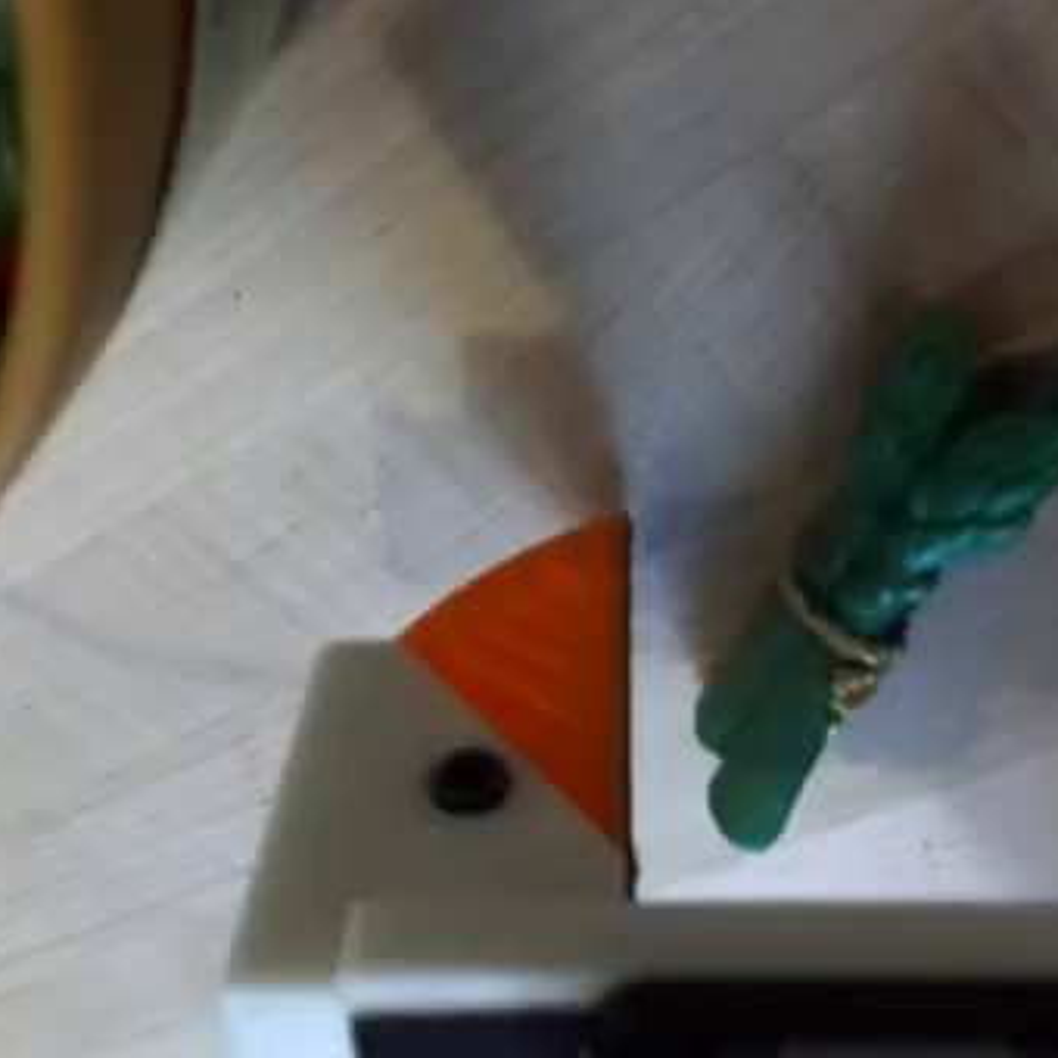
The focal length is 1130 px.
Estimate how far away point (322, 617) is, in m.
0.21
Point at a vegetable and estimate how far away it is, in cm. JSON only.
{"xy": [882, 561], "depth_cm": 17.5}
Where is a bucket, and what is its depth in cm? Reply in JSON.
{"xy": [70, 281], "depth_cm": 7.0}
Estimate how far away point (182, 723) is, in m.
0.23
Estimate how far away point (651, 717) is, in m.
0.23
